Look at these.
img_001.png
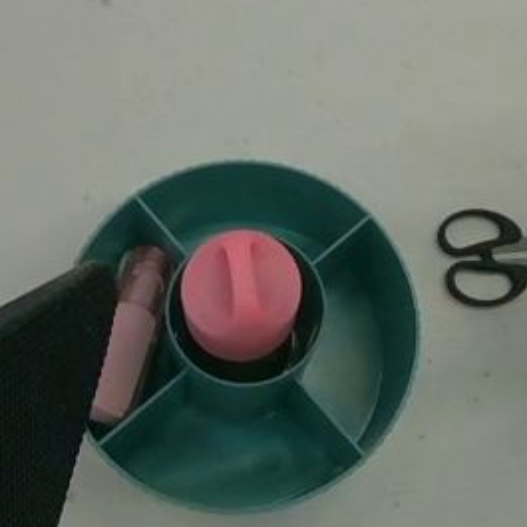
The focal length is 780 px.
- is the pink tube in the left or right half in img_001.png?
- Left
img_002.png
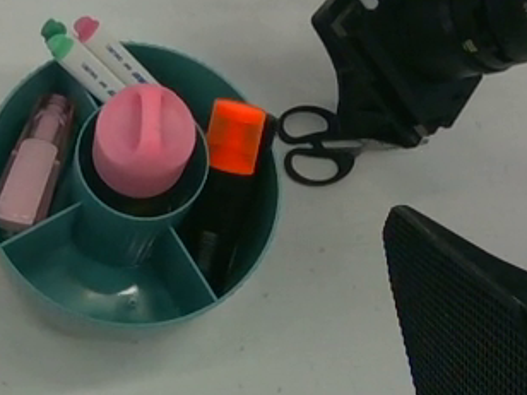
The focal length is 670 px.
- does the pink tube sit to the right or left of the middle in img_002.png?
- Left
